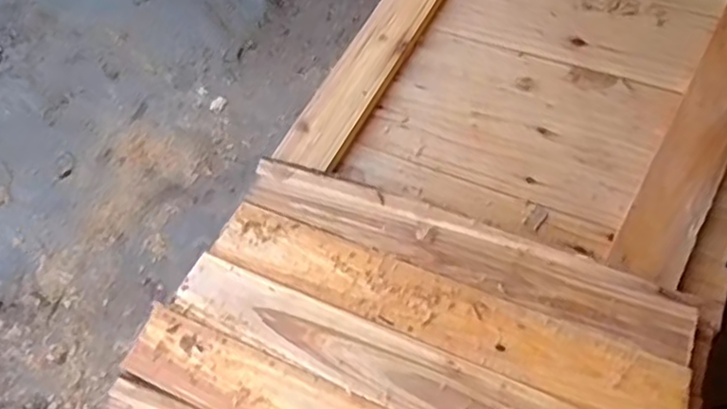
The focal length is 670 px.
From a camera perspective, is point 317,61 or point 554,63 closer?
point 554,63

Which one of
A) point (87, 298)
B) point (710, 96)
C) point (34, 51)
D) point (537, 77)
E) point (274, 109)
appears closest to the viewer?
point (710, 96)

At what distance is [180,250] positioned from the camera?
137.7 centimetres

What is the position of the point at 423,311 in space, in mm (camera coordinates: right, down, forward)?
(60, 105, 671)

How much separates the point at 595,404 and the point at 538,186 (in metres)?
0.265

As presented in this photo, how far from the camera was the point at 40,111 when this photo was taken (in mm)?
1582

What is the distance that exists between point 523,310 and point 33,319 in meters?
1.029

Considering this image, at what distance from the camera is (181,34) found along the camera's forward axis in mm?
1705

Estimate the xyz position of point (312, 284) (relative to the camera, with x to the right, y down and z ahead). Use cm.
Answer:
(-5.3, 8.2, 69.9)

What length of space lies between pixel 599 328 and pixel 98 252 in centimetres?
106.0

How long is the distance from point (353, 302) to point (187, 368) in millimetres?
175

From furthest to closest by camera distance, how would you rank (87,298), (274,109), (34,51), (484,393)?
(34,51)
(274,109)
(87,298)
(484,393)

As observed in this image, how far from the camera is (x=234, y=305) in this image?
2.283 feet

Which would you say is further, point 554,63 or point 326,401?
point 554,63

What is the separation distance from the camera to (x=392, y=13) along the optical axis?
0.927 meters

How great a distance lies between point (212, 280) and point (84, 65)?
3.898 ft

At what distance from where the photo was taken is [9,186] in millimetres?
1469

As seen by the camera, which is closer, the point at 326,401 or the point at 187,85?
the point at 326,401

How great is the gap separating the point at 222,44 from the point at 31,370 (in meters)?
0.861

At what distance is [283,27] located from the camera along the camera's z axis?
5.625 feet

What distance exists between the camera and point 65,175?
147.9 centimetres

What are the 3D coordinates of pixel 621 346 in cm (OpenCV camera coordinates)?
(24.0, 13.1, 63.4)

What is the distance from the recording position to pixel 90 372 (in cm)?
124.4
